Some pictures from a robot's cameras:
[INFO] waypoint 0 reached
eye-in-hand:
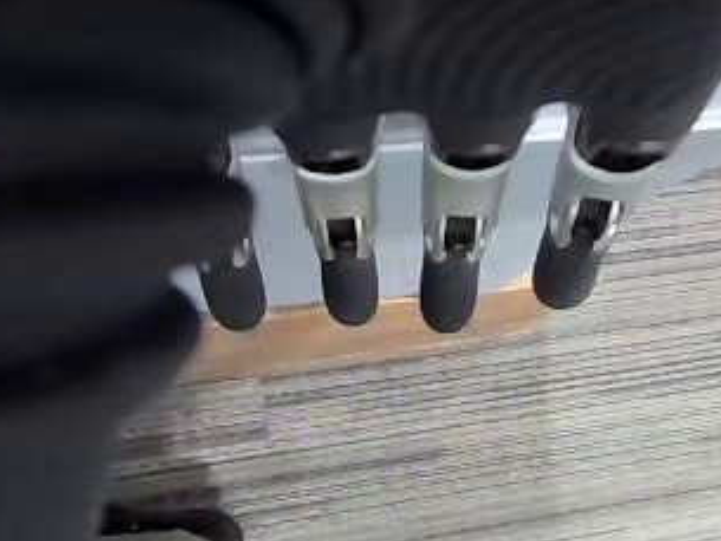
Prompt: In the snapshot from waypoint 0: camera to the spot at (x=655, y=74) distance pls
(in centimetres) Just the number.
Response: 9.5

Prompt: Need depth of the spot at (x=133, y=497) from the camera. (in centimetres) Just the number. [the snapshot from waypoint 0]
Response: 60.4

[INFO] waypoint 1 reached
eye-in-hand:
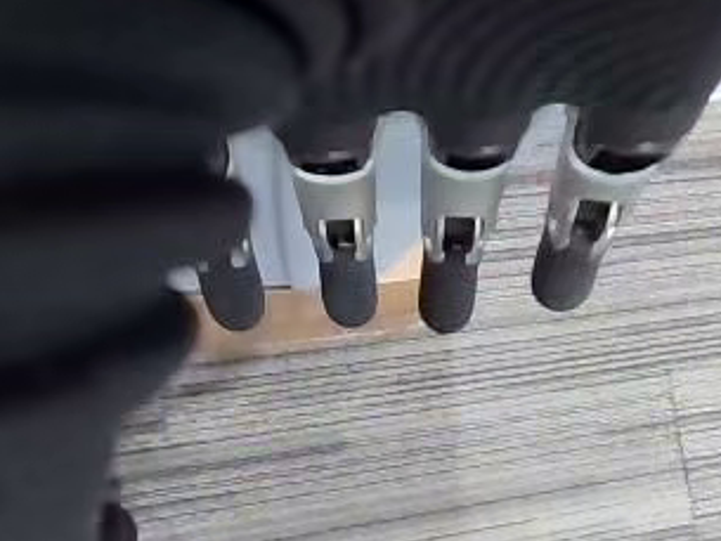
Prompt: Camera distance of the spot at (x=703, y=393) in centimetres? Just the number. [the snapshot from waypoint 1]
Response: 73.7

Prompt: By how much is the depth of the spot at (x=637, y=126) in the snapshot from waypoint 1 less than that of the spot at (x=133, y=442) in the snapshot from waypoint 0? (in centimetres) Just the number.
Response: 50.0

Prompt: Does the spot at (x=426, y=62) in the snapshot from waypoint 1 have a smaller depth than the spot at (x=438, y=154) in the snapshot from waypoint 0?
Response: Yes

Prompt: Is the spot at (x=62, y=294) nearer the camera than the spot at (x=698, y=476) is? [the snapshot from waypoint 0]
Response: Yes

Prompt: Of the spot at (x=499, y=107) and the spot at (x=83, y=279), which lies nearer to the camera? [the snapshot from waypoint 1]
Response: spot at (x=83, y=279)

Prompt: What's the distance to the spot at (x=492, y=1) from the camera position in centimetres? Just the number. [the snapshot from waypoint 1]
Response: 8.7

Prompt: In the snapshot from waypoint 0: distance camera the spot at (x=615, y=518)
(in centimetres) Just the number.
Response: 66.6

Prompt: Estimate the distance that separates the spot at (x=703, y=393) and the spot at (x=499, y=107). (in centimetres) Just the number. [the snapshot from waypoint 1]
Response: 71.8

